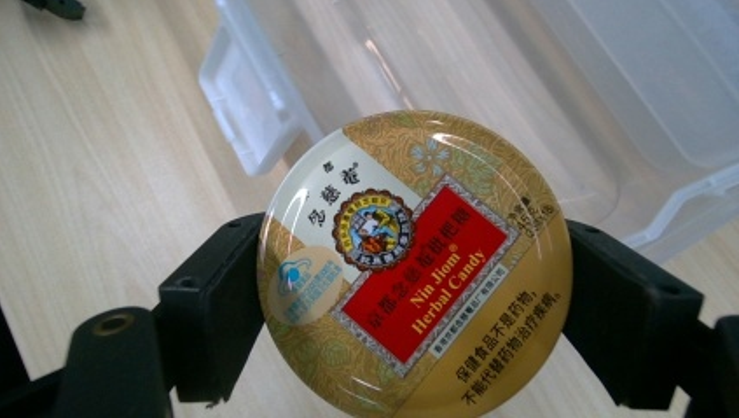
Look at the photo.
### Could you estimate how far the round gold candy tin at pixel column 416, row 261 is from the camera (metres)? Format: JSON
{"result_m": 0.072}

